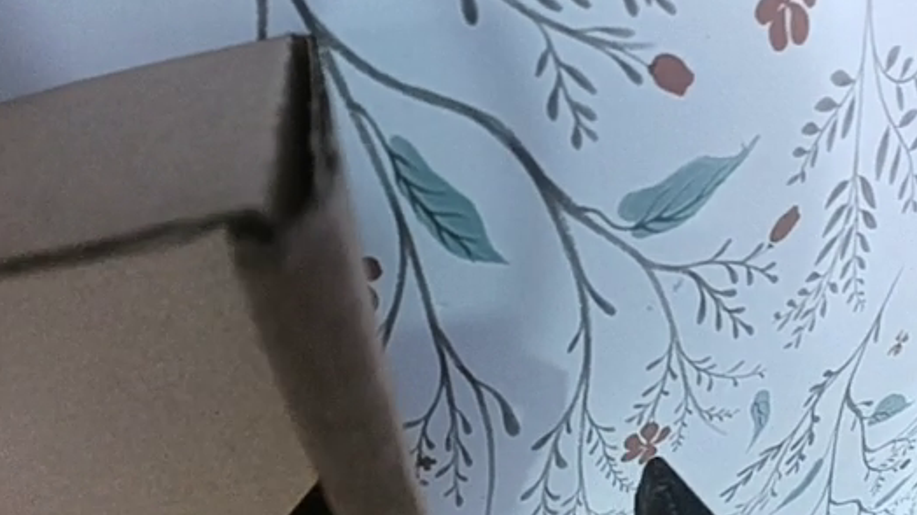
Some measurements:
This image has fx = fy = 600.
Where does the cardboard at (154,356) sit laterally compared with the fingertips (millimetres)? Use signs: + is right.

-57

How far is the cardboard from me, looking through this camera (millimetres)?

86

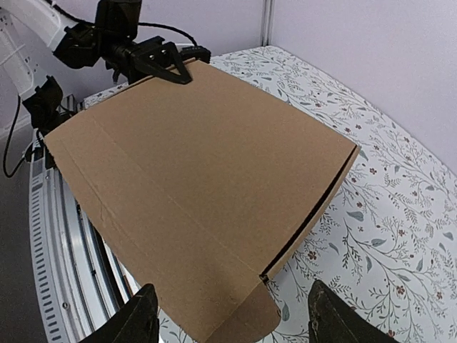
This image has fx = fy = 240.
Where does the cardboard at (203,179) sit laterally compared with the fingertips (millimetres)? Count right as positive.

-21

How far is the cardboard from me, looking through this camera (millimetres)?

195

